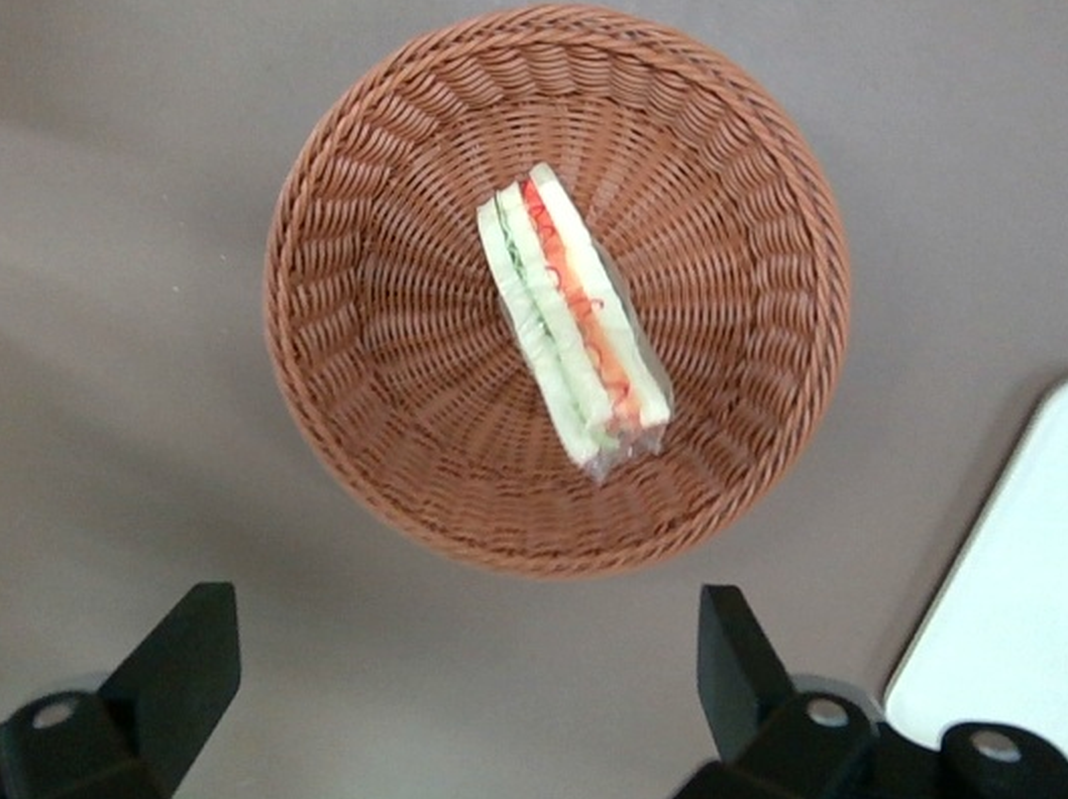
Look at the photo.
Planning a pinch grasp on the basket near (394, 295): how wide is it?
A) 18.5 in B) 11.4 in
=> B
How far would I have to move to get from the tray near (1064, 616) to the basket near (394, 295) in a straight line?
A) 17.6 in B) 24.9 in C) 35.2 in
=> A
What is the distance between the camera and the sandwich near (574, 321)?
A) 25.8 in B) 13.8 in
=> B
